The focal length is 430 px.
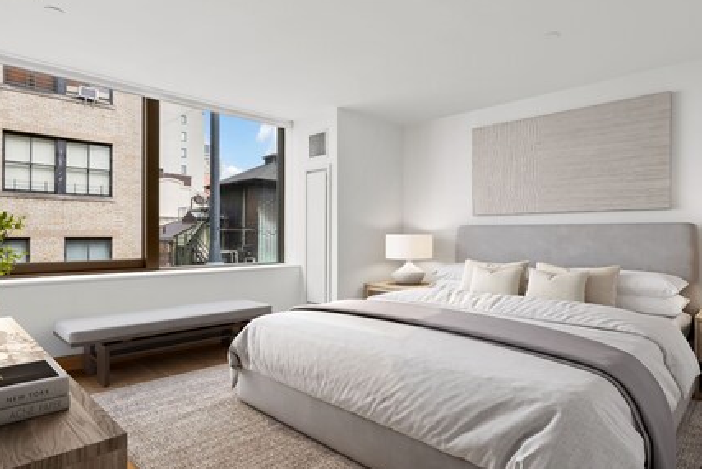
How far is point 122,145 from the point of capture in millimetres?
4970

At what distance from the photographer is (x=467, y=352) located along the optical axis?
6.06 ft

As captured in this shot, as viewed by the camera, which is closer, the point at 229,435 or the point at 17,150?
the point at 229,435

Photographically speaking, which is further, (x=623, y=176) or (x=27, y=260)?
(x=27, y=260)

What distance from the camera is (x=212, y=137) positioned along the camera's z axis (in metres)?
5.00

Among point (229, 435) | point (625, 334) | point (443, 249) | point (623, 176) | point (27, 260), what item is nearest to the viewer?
point (625, 334)

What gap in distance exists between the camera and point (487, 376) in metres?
1.60

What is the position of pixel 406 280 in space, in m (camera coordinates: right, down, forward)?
(0.64, 0.50, 4.68)

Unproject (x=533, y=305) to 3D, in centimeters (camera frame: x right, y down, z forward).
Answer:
(119, 46, 265)

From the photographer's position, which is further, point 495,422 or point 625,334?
point 625,334

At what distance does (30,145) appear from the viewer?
4646 millimetres

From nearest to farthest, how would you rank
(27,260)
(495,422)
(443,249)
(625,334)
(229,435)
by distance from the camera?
(495,422)
(625,334)
(229,435)
(27,260)
(443,249)

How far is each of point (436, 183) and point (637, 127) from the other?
2.13 meters

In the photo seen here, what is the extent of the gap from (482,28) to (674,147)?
6.01ft

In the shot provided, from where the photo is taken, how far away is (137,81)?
4.08 metres

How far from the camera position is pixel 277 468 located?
83.7 inches

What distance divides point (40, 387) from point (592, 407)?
151cm

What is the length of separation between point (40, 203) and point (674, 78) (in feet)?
19.4

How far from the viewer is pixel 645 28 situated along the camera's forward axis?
2582 millimetres

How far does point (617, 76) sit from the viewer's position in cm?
336

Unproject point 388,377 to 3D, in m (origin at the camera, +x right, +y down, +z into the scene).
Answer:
(0.18, 0.63, 1.89)

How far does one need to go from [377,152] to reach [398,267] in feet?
4.51

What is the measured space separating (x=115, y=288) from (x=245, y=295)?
120cm
